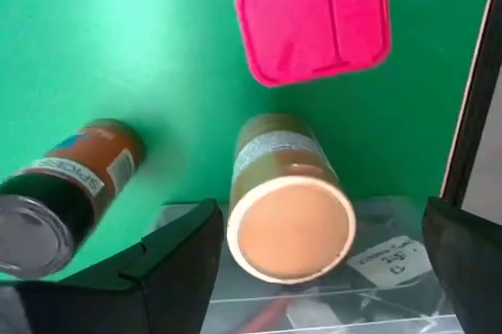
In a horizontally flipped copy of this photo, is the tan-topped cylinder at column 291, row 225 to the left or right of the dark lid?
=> left
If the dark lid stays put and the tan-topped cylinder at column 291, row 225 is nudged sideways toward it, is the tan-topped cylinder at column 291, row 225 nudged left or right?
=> left
